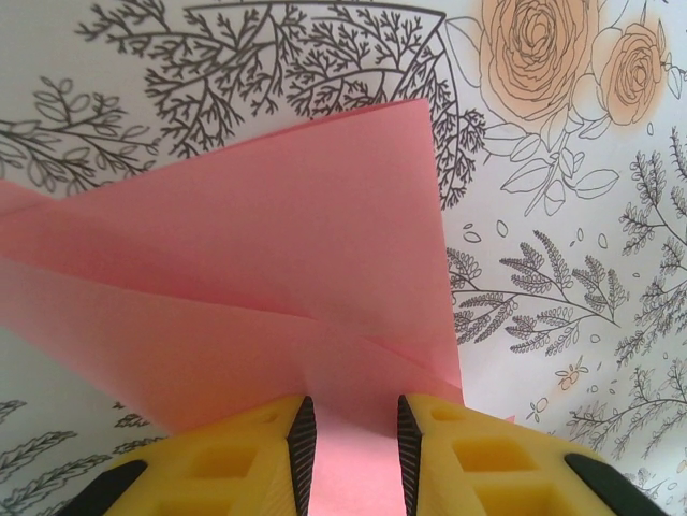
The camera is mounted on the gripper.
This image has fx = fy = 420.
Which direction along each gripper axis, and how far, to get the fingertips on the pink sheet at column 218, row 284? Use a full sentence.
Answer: From the current fingertip position, the pink sheet at column 218, row 284 is reached by moving 0.025 metres to the left, 0.035 metres up and 0.004 metres back.
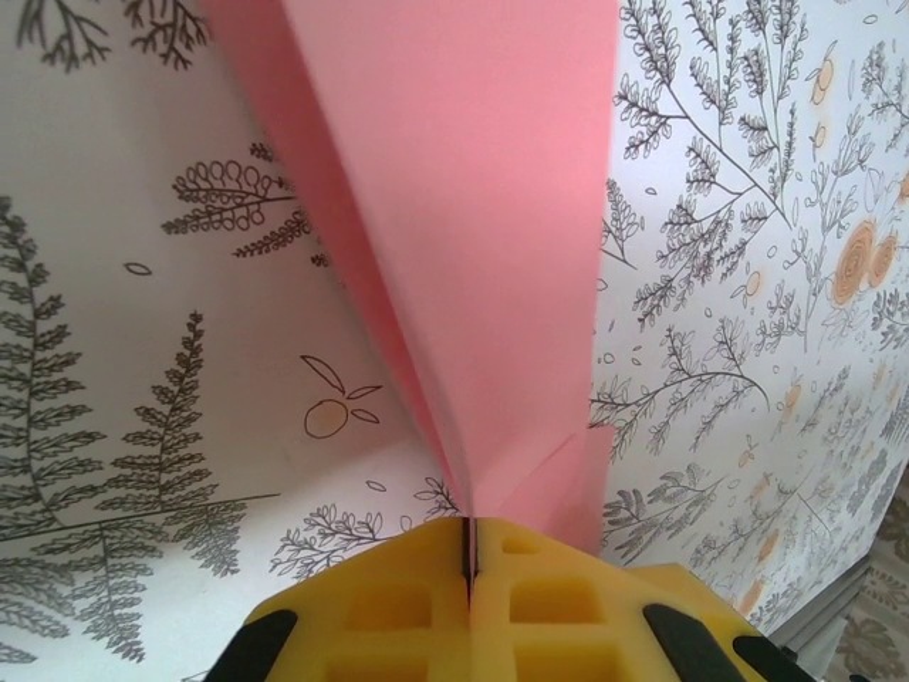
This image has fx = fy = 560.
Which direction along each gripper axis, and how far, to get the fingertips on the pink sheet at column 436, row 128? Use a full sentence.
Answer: From the current fingertip position, the pink sheet is reached by moving 0.006 metres to the left, 0.063 metres up and 0.033 metres forward.
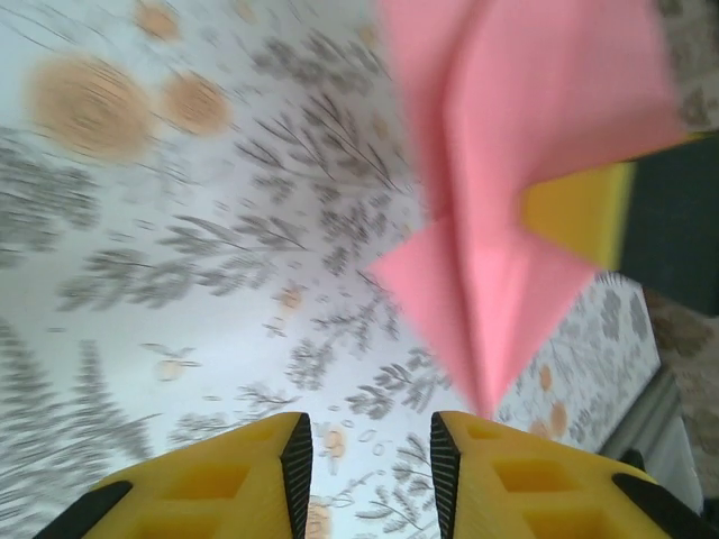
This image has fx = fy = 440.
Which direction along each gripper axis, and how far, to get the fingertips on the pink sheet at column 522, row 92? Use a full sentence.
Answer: From the current fingertip position, the pink sheet is reached by moving 0.056 metres to the right, 0.061 metres up and 0.102 metres forward.
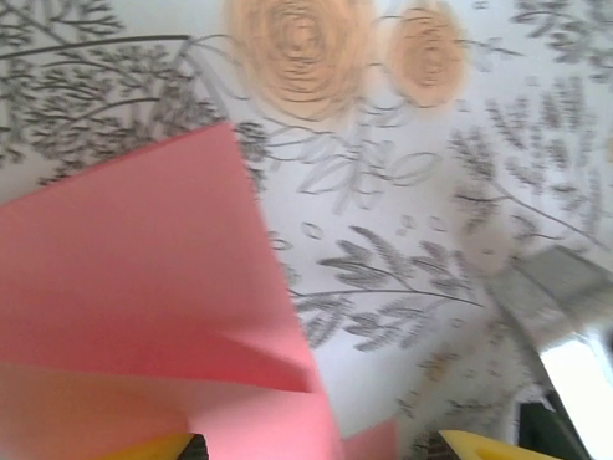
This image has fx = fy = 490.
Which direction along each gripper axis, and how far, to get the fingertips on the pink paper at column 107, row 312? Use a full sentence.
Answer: From the current fingertip position, the pink paper at column 107, row 312 is reached by moving 0.043 metres to the left, 0.022 metres up and 0.015 metres forward.
